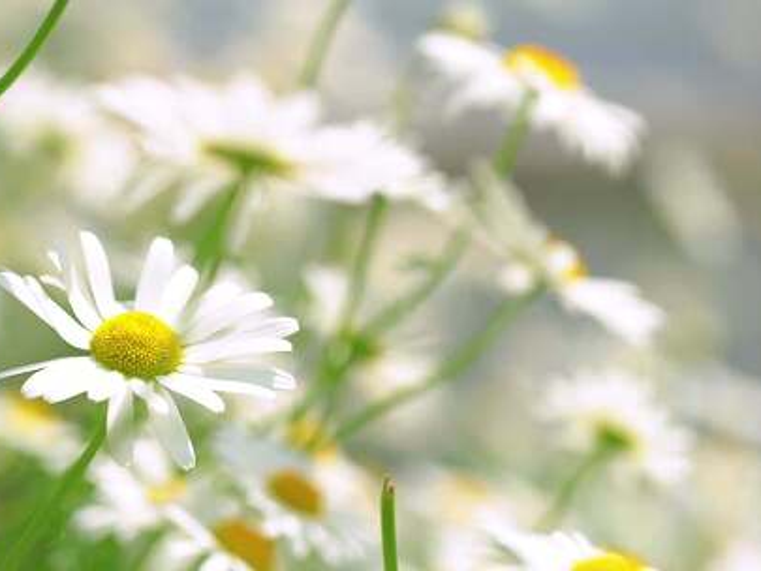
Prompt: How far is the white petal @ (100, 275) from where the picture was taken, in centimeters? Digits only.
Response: 27.9

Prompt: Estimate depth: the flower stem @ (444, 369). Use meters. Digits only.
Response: 0.368

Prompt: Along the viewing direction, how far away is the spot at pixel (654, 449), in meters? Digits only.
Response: 0.390

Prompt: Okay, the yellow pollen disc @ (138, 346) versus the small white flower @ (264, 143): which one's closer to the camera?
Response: yellow pollen disc

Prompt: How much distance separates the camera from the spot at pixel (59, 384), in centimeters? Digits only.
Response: 25.8

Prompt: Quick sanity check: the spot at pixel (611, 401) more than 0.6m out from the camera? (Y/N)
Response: N

